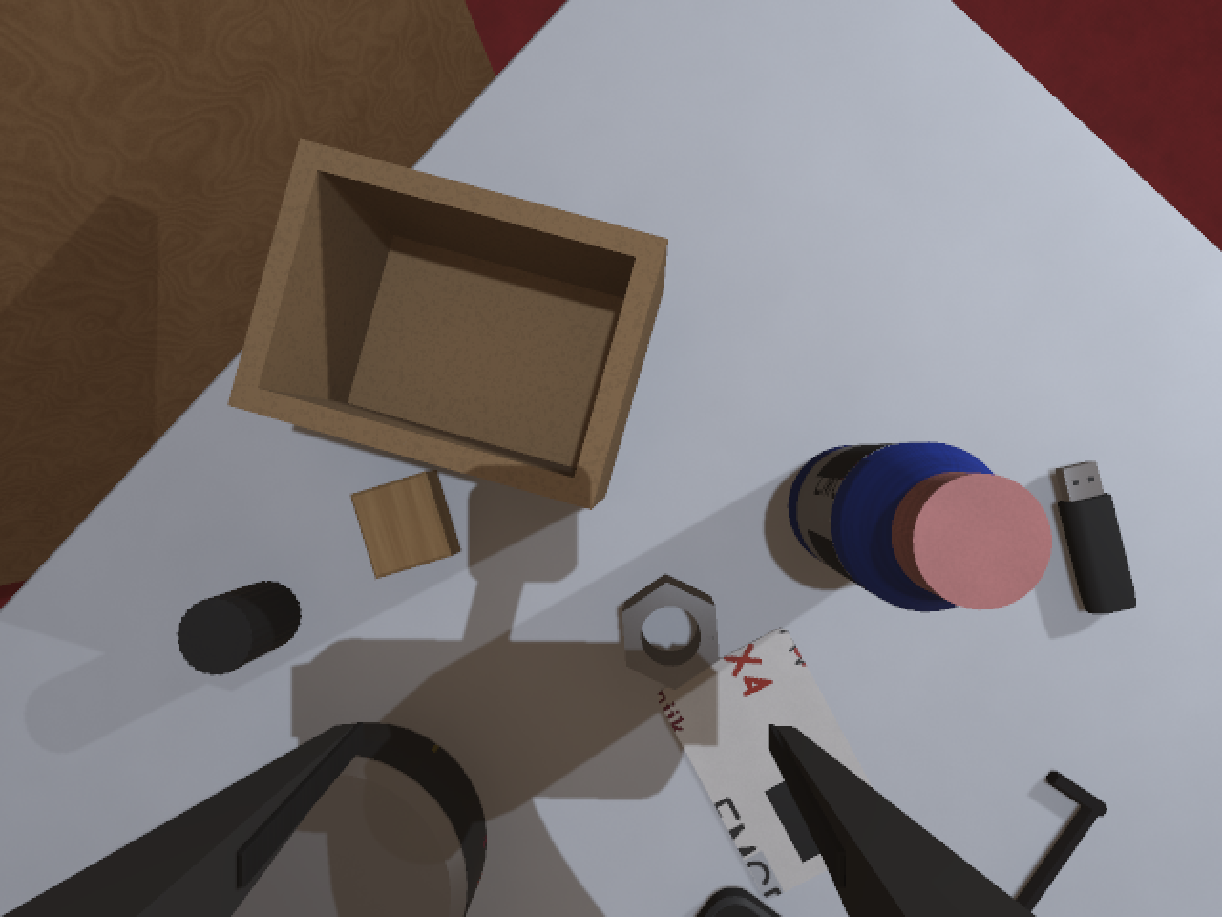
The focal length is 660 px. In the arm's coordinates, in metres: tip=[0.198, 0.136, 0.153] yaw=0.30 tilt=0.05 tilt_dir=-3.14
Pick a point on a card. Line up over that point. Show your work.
Card: pixel (741, 761)
Where the gripper would land: (603, 609)
Gap right in the picture ≈ 0.051 m
Gap up in the picture ≈ -0.055 m
Picture right, in the arm's axes = (cos(yaw), sin(yaw)) = (cos(0.30), sin(0.30)) = (0.955, 0.296)
Picture up, in the arm's axes = (-sin(yaw), cos(yaw)) = (-0.296, 0.955)
Move = gap right × picture right + gap up × picture up = 0.051 × (0.955, 0.296) + (-0.055) × (-0.296, 0.955) = (0.065, -0.037) m
New position = tip + move = (0.198, 0.136) + (0.065, -0.037) = (0.263, 0.099) m
Distance to move = √(0.065² + (-0.037)²) = 0.075 m
Lined up before the move (within 0.02 m)? 0.075 ≥ 0.02, so no
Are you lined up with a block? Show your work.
Block: pixel (405, 524)
Where the gripper would land: (603, 609)
Gap right in the picture ≈ -0.069 m
Gap up in the picture ≈ 0.032 m
Picture right, in the arm's axes = (cos(yaw), sin(yaw)) = (cos(0.30), sin(0.30)) = (0.955, 0.296)
Picture up, in the arm's axes = (-sin(yaw), cos(yaw)) = (-0.296, 0.955)
Move = gap right × picture right + gap up × picture up = -0.069 × (0.955, 0.296) + 0.032 × (-0.296, 0.955) = (-0.075, 0.010) m
New position = tip + move = (0.198, 0.136) + (-0.075, 0.010) = (0.123, 0.146) m
Distance to move = √((-0.075)² + 0.010²) = 0.076 m
Lined up (within 0.02 m)? 0.076 ≥ 0.02, so no
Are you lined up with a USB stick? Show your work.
USB stick: pixel (1095, 541)
Where the gripper would land: (603, 609)
Gap right in the picture ≈ 0.170 m
Gap up in the picture ≈ 0.029 m
Picture right, in the arm's axes = (cos(yaw), sin(yaw)) = (cos(0.30), sin(0.30)) = (0.955, 0.296)
Picture up, in the arm's axes = (-sin(yaw), cos(yaw)) = (-0.296, 0.955)
Move = gap right × picture right + gap up × picture up = 0.170 × (0.955, 0.296) + 0.029 × (-0.296, 0.955) = (0.154, 0.078) m
New position = tip + move = (0.198, 0.136) + (0.154, 0.078) = (0.352, 0.214) m
Distance to move = √(0.154² + 0.078²) = 0.173 m
Lined up (within 0.02 m)? 0.173 ≥ 0.02, so no
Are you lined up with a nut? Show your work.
Nut: pixel (676, 660)
Where the gripper would land: (603, 609)
Gap right in the picture ≈ 0.027 m
Gap up in the picture ≈ -0.015 m
Picture right, in the arm's axes = (cos(yaw), sin(yaw)) = (cos(0.30), sin(0.30)) = (0.955, 0.296)
Picture up, in the arm's axes = (-sin(yaw), cos(yaw)) = (-0.296, 0.955)
Move = gap right × picture right + gap up × picture up = 0.027 × (0.955, 0.296) + (-0.015) × (-0.296, 0.955) = (0.030, -0.006) m
New position = tip + move = (0.198, 0.136) + (0.030, -0.006) = (0.228, 0.130) m
Distance to move = √(0.030² + (-0.006)²) = 0.031 m
Lined up (within 0.02 m)? 0.031 ≥ 0.02, so no
